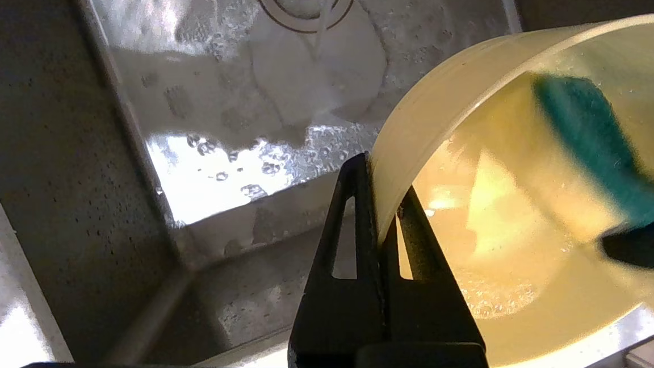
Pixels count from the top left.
Q: Has point (254, 242) got more than 9 inches of space between it and the camera? Answer yes or no.
A: yes
Q: At what distance from the camera does point (202, 189) appear?
A: I'd estimate 16.6 inches.
Q: Tell me whether point (107, 124) is closer to the camera than point (3, 188). Answer yes or no.
A: no
Q: Give the depth of point (22, 120) relative to the camera.
A: 9.7 inches.
Q: Point (316, 67) is it farther from camera than point (151, 308)? Answer yes or no.
A: yes
Q: If you measured straight from point (254, 242) to point (107, 124) with a ruler, what would you get?
A: roughly 7.6 inches
